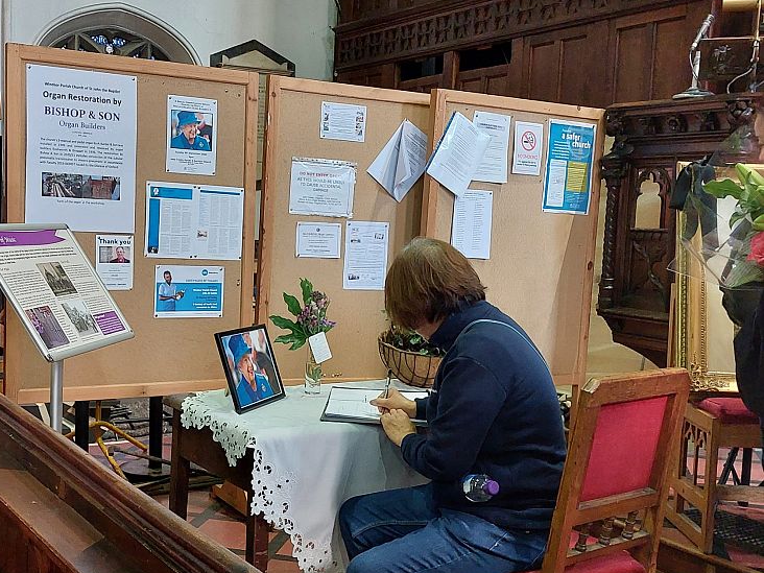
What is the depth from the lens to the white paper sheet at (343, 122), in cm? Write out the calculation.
Edges: (319, 122), (366, 122)
Real span across the view ≈ 16.8 cm
Apparent span = 366 - 319 = 47 px
Focal length ≈ 930 px
Depth = focal length × real span / apparent span = 930 × 16.8 / 47 = 332.4 cm
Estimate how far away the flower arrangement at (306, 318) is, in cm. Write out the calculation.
Edges: (275, 341), (326, 295)
Real span across the view ≈ 22.0 cm
Apparent span = √((326 - 275)² + (341 - 295)²) = 69 px
Depth = focal length × real span / apparent span = 930 × 22.0 / 69 = 296.5 cm
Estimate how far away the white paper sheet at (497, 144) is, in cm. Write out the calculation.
Edges: (492, 112), (488, 183)
Real span across the view ≈ 27.3 cm
Apparent span = √((492 - 488)² + (183 - 112)²) = 71 px
Depth = focal length × real span / apparent span = 930 × 27.3 / 71 = 357.6 cm
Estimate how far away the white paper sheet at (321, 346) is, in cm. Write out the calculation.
Edges: (315, 334), (324, 362)
Real span across the view ≈ 9.4 cm
Apparent span = √((324 - 315)² + (362 - 334)²) = 29 px
Depth = focal length × real span / apparent span = 930 × 9.4 / 29 = 301.4 cm
